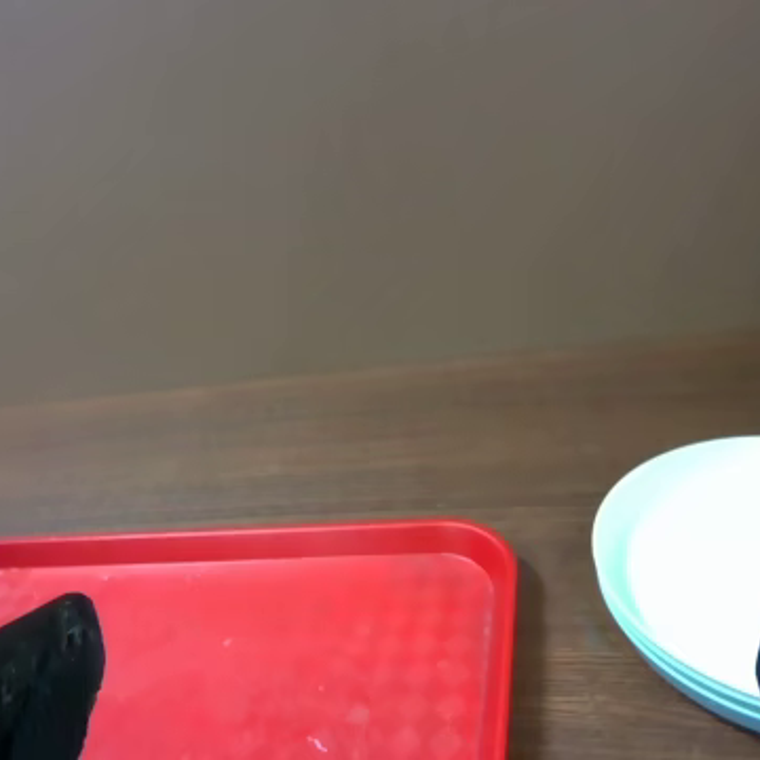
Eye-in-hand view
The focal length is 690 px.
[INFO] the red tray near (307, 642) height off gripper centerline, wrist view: Down: 7.7 inches
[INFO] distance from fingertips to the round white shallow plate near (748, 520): 12.5 inches
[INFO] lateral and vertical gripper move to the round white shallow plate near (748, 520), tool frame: Right: 6.5 inches and down: 5.8 inches
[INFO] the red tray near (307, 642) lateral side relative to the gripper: Left
